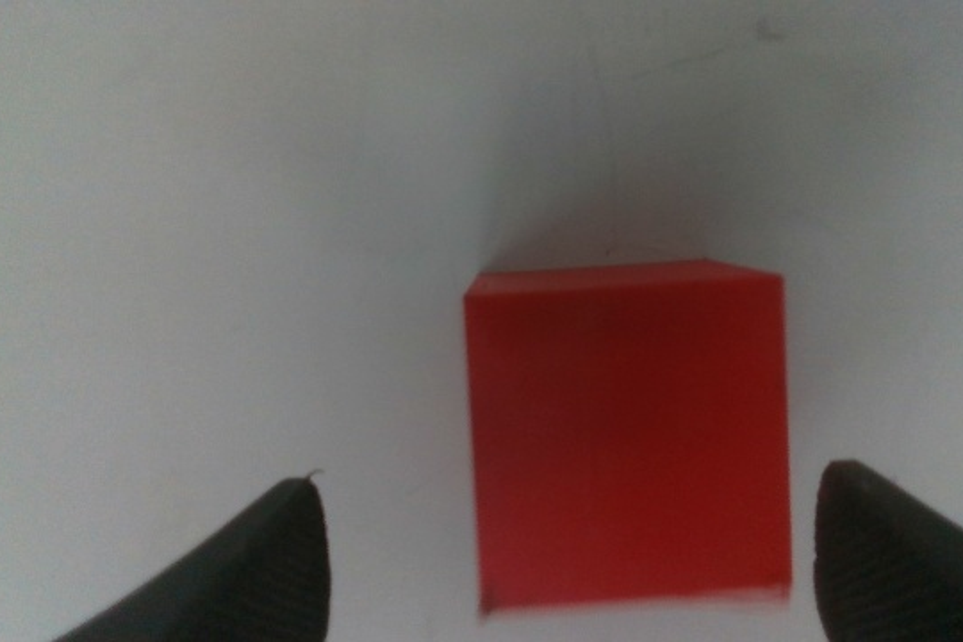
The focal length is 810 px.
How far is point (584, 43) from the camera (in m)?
0.161
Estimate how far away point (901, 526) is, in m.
0.094
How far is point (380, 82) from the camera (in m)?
0.160
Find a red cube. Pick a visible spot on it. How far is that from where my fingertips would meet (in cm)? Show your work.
Where the fingertips would meet: at (581, 519), depth ≈ 11.9 cm
Red cube: at (628, 428), depth ≈ 12.2 cm
Forward = object depth − fingertip depth = 12.2 − 11.9 = 0.3 cm
Right of the fingertips ≈ 0.7 cm
Down from the fingertips ≈ -1.3 cm
Total distance = √(forward² + right² + down²) = √(0.3² + 0.7² + (-1.3)²) = 1.5 cm
